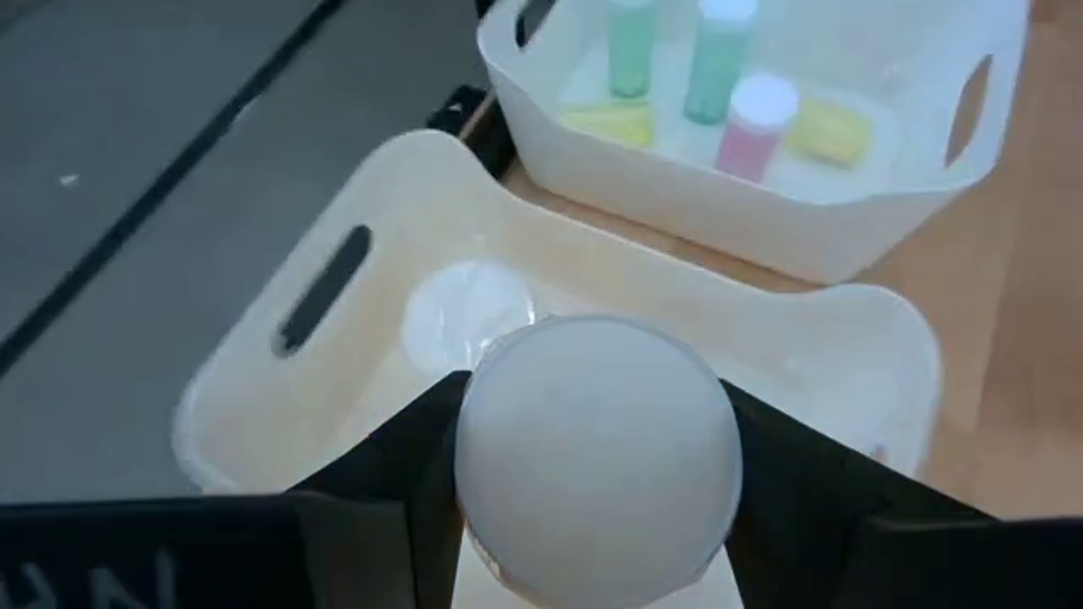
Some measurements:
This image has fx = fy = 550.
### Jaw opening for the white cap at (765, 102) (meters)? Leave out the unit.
0.025

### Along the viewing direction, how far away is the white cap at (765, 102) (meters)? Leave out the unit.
0.214

